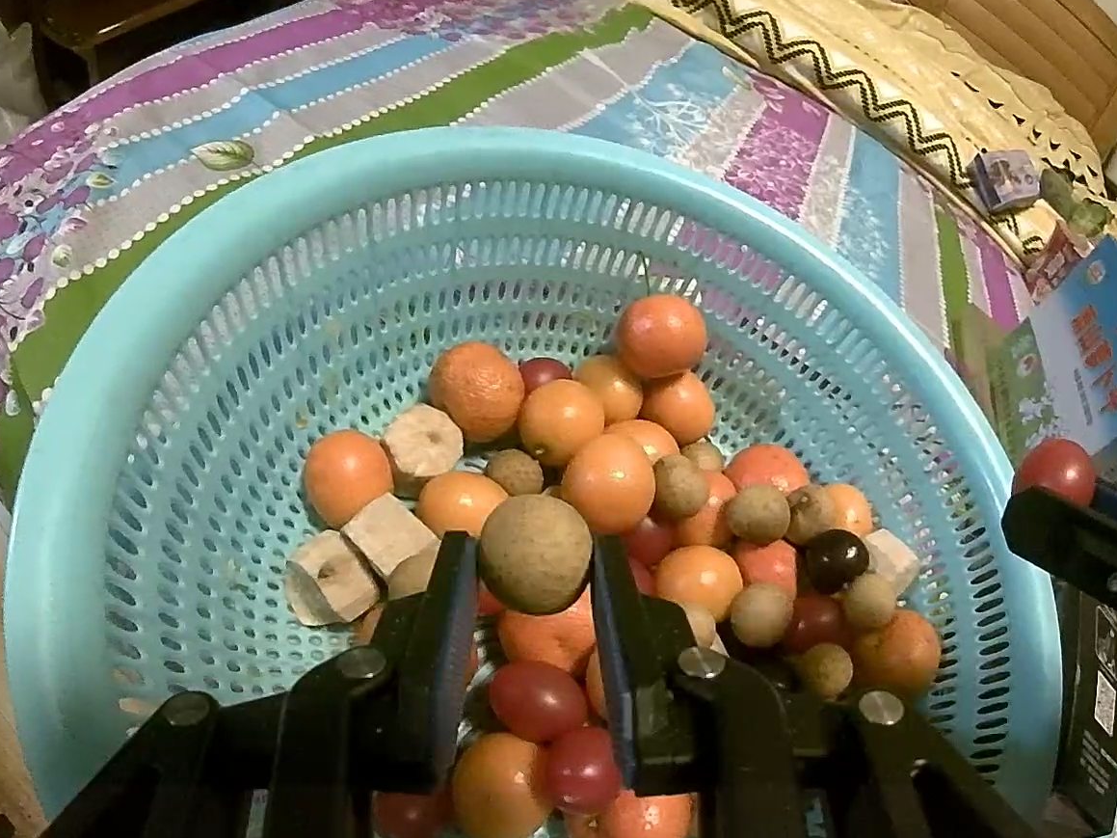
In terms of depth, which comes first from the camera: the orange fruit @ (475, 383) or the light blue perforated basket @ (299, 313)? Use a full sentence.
In the depth comparison of the orange fruit @ (475, 383) and the light blue perforated basket @ (299, 313), the closer one is the light blue perforated basket.

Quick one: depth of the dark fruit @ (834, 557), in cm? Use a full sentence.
The depth of the dark fruit @ (834, 557) is 21.6 centimetres.

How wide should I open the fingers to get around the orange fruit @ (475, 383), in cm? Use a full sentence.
To grasp the orange fruit @ (475, 383), the gripper must open about 4.2 centimetres.

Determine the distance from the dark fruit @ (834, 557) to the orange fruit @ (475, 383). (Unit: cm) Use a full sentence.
The dark fruit @ (834, 557) and the orange fruit @ (475, 383) are 16.5 centimetres apart.

